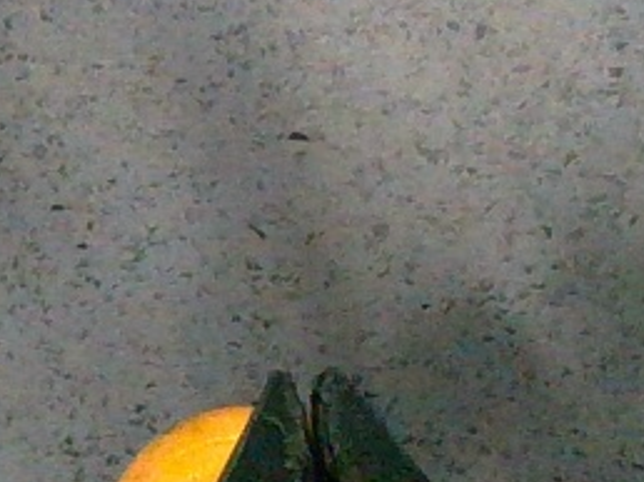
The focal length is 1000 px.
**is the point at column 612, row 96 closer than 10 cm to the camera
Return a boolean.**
False

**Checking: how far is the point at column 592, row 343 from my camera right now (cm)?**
20.7 cm.

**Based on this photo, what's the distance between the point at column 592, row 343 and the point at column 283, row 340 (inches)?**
2.5 in.

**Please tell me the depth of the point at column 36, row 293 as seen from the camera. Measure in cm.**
22.2 cm.

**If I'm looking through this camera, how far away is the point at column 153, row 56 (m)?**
0.241 m.

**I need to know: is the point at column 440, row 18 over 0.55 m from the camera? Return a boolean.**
False

